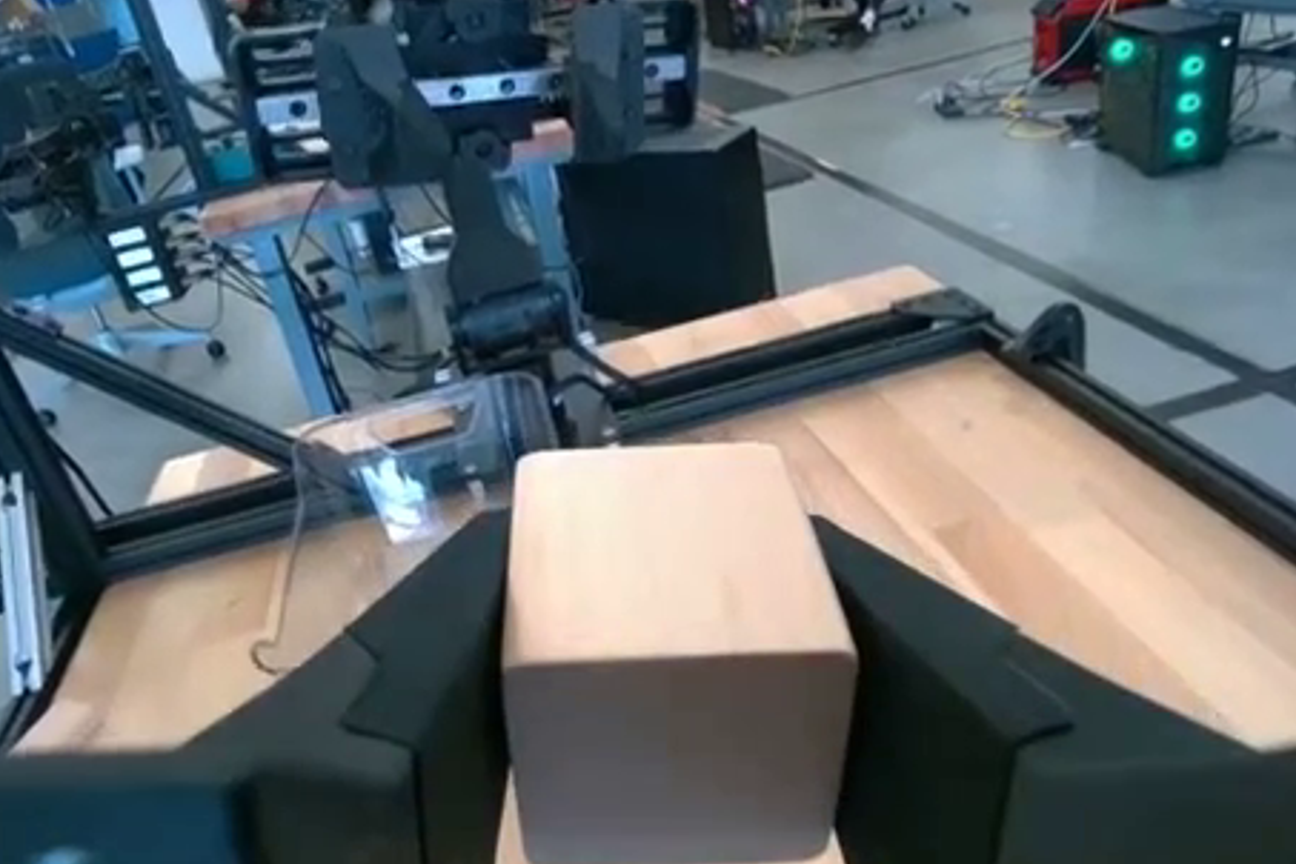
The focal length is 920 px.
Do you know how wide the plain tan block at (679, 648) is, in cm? 3.0
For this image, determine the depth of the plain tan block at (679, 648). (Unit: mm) 78
